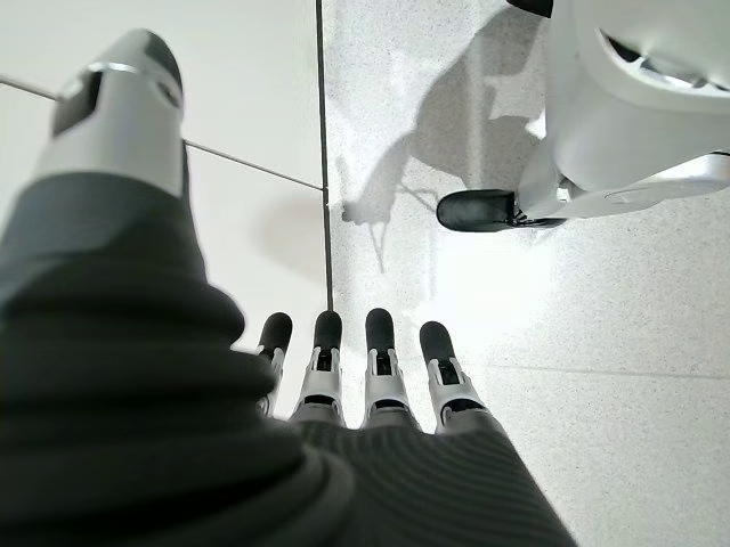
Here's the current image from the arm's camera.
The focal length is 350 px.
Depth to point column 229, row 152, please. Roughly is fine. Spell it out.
thirteen inches
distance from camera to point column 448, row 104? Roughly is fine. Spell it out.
twenty-three inches
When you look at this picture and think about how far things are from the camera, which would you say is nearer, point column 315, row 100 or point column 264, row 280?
point column 264, row 280
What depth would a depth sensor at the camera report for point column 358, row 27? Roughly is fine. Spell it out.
twenty-four inches
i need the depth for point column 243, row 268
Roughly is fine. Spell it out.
thirteen inches
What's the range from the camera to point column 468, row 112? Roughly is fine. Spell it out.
twenty-two inches
